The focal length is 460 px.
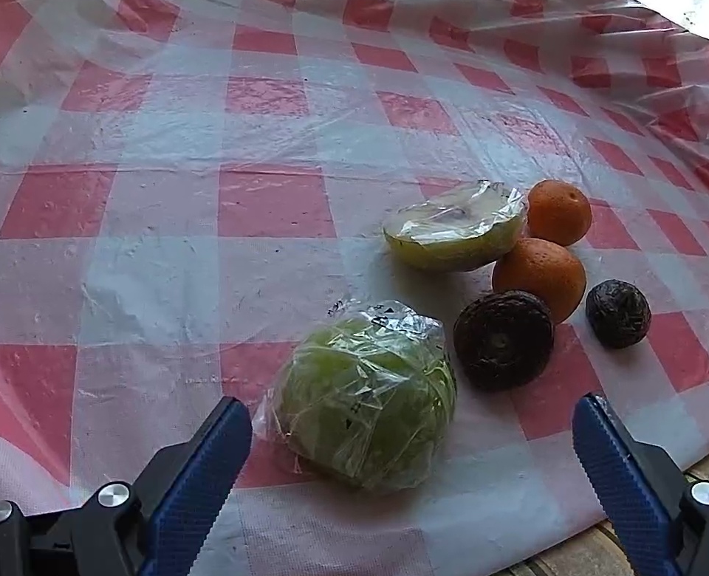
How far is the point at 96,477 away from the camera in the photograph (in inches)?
4.81

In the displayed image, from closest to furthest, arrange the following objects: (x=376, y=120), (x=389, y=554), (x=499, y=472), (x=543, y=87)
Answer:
(x=389, y=554) < (x=499, y=472) < (x=376, y=120) < (x=543, y=87)

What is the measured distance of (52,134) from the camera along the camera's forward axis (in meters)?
0.215

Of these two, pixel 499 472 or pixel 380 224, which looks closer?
pixel 499 472

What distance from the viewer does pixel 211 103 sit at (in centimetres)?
26.9

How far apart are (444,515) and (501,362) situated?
0.209 ft

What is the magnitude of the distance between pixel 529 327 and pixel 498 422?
4.1 cm

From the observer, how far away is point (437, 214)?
0.662 feet

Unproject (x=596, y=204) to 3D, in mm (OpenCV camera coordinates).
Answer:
(183, -64, 308)

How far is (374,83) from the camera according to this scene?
0.342 metres

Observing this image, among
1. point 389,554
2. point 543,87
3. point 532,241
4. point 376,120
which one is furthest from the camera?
point 543,87

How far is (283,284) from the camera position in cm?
19.1

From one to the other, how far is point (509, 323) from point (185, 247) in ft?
0.460

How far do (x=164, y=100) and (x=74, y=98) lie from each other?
6.5cm

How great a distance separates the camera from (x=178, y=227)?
19.7 centimetres

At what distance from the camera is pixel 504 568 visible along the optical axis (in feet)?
0.432

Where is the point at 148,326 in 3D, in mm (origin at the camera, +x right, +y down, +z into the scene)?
(-80, 15, 162)

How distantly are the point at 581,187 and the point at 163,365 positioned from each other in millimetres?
315

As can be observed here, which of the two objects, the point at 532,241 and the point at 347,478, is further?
the point at 532,241

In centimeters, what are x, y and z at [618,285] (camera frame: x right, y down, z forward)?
(14.0, -0.1, 21.4)

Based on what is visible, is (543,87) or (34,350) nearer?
(34,350)

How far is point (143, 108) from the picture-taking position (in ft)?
0.822

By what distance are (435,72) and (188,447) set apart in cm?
40.5
